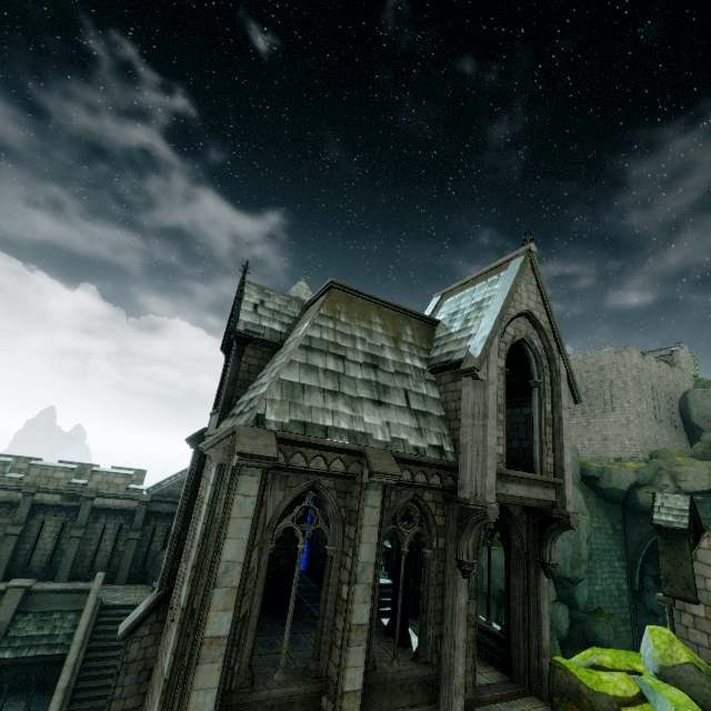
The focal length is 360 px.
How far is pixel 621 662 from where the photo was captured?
11.7 metres

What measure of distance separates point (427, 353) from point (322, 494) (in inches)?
278

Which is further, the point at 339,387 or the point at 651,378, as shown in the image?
the point at 651,378

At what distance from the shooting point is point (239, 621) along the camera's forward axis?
25.7 ft

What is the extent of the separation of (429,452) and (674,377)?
157ft

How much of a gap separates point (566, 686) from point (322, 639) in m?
7.95

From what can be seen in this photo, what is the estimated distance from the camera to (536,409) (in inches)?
499

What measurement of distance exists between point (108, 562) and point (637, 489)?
4060 cm

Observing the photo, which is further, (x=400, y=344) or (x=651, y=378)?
(x=651, y=378)

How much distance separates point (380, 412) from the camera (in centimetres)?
1089

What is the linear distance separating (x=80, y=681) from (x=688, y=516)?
25.5 metres

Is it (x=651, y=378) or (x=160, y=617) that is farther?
(x=651, y=378)

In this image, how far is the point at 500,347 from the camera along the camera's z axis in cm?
1220

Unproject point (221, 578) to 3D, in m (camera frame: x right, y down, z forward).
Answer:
(-2.72, 4.52, 7.21)

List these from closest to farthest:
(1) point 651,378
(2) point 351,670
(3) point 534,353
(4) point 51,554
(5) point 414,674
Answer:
(2) point 351,670 → (5) point 414,674 → (3) point 534,353 → (4) point 51,554 → (1) point 651,378

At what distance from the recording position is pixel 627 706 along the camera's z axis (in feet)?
32.4

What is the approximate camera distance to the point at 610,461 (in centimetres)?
3397

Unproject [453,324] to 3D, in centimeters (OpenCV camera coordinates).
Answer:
(396, -123, 1432)

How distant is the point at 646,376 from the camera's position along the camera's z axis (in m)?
39.1

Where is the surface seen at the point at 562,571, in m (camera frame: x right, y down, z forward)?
(15.68, 16.35, 26.91)

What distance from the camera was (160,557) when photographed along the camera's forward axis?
2216 centimetres

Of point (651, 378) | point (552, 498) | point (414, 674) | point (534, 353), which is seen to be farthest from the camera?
point (651, 378)

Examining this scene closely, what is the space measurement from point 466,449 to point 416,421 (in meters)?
1.71
